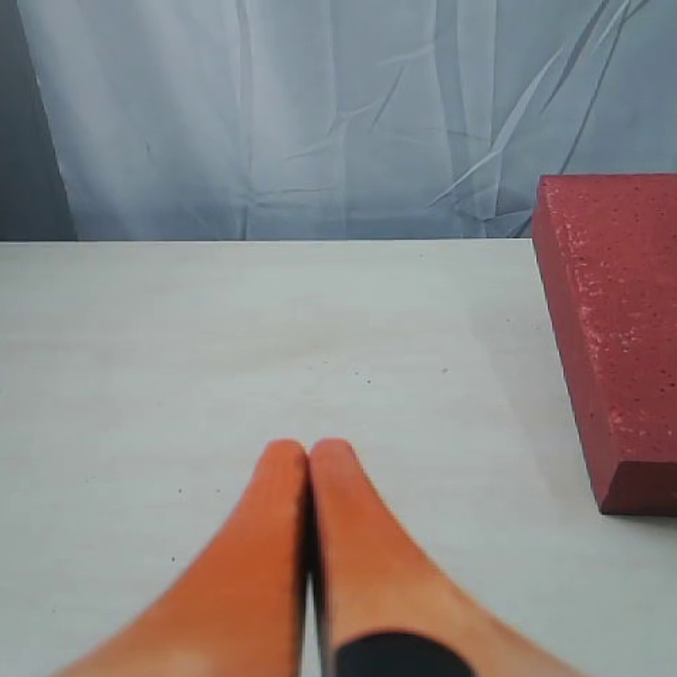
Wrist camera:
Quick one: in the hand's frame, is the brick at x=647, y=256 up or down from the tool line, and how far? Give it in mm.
Move the gripper 50 millimetres down.

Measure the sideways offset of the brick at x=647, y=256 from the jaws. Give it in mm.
Maybe 212 millimetres to the right.

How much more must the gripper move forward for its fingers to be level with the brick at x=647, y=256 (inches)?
12.5 inches forward.

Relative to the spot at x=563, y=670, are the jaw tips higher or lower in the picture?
The jaw tips are higher in the picture.

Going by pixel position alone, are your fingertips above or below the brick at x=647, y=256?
The fingertips appear below the brick at x=647, y=256 in the image.

